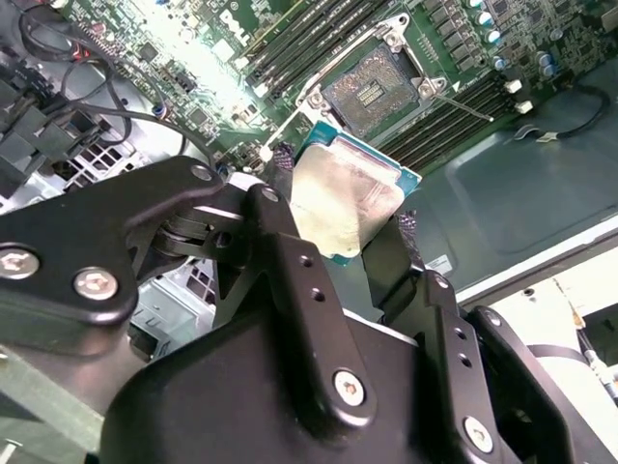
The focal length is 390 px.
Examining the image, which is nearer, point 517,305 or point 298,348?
point 298,348

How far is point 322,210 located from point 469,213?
170 millimetres

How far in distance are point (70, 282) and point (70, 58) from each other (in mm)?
295

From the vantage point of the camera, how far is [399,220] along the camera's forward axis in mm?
147

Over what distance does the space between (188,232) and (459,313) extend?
79 millimetres

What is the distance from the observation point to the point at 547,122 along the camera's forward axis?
0.935ft

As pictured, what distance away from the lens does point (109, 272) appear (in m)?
0.065

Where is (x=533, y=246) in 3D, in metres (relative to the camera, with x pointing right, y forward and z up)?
(0.130, 0.219, -0.010)

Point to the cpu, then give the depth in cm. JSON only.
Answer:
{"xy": [348, 198], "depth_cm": 14.4}

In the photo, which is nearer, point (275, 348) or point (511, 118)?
point (275, 348)

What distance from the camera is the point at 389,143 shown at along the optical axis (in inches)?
12.67

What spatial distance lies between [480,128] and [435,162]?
4.4 cm

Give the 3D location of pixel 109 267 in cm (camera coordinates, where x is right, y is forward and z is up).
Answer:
(-3.4, 6.5, -0.6)

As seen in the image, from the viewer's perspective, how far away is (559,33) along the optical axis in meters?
0.271

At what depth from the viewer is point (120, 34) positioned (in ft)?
0.929

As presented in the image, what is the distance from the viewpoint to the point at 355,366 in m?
0.067

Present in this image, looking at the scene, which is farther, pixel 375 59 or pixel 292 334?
pixel 375 59

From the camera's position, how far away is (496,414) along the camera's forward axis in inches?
3.78
